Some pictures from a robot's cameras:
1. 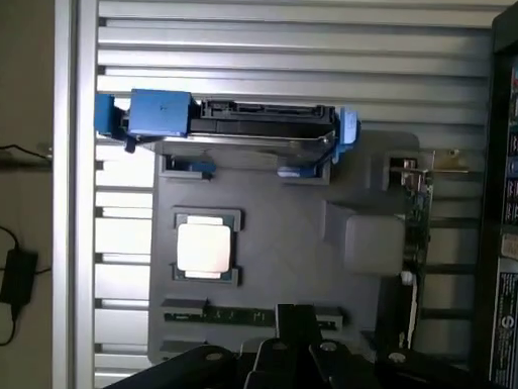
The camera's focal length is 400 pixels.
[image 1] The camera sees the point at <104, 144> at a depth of 341 mm.
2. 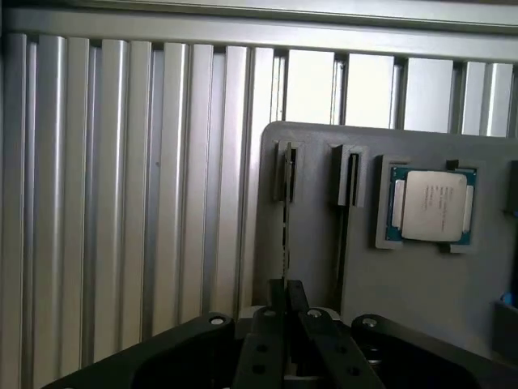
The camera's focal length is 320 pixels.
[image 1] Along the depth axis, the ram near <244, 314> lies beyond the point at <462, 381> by 238 mm.
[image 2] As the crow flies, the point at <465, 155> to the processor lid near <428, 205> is 46 mm.
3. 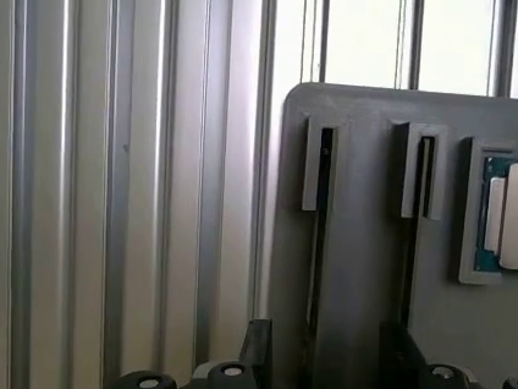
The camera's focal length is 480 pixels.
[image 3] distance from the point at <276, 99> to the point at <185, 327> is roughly 105 mm
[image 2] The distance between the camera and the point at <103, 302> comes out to 210 mm.
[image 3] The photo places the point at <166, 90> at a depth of 206 mm.
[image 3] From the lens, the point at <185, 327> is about 210 mm away.
